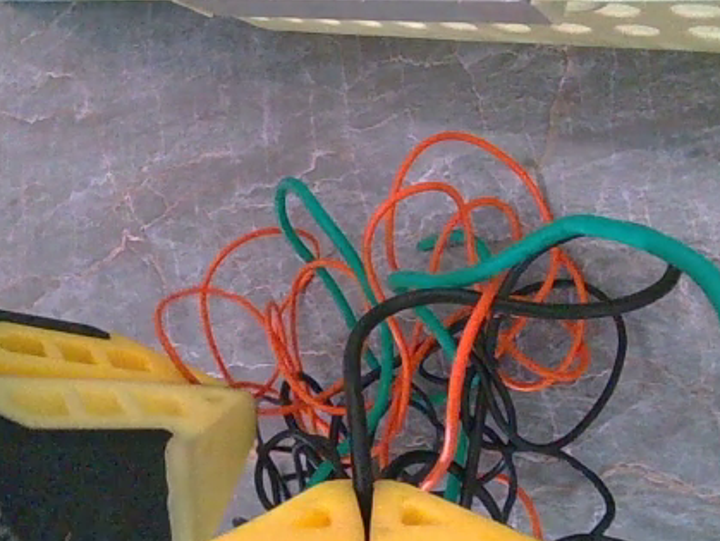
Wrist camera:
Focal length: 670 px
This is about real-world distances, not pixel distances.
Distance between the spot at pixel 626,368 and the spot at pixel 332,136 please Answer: It comes to 11.4 centimetres.
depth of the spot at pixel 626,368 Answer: Estimated at 16.2 centimetres.
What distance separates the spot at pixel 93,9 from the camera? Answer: Roughly 30.0 centimetres from the viewpoint.
